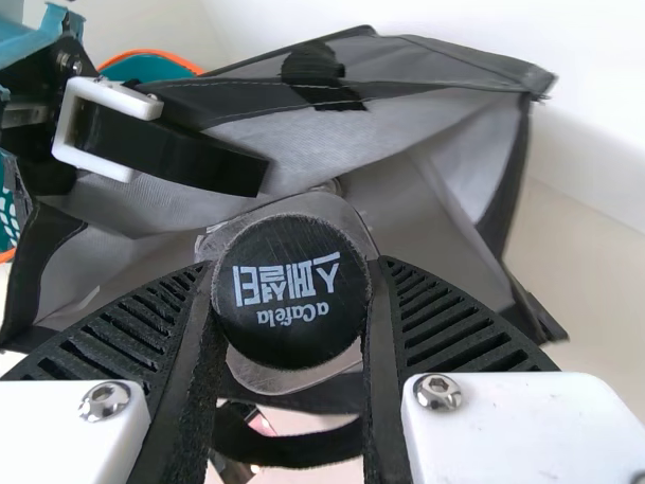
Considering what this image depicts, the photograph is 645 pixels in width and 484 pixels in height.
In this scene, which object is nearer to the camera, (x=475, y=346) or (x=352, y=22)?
(x=475, y=346)

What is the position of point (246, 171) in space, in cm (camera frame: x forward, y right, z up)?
(21.8, -4.0, 3.7)

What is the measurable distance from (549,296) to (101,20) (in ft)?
2.568

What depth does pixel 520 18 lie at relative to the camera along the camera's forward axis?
34.3cm

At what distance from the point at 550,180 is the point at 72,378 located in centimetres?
47.6

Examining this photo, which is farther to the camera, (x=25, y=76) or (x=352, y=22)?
(x=352, y=22)

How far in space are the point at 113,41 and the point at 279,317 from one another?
2.651 feet

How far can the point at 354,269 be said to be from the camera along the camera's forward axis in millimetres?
97

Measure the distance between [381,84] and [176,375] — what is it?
157mm

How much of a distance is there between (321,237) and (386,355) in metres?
0.031

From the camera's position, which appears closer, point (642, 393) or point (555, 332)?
point (555, 332)

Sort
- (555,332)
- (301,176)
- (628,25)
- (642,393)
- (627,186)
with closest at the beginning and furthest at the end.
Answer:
(555,332) < (301,176) < (628,25) < (642,393) < (627,186)

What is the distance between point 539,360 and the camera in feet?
0.247

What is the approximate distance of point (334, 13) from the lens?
52.1 centimetres

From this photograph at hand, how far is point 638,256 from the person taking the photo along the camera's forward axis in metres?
0.387

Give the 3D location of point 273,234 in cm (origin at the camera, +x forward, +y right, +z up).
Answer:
(9.6, -1.1, 0.2)

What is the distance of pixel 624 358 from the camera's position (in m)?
0.345

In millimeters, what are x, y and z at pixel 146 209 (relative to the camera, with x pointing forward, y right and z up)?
(239, -101, 19)

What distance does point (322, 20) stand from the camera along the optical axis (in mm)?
547

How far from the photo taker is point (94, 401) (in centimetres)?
6.3

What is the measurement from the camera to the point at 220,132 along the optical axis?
22.2cm

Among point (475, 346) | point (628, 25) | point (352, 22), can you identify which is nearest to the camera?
point (475, 346)

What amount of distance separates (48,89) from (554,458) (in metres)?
0.213
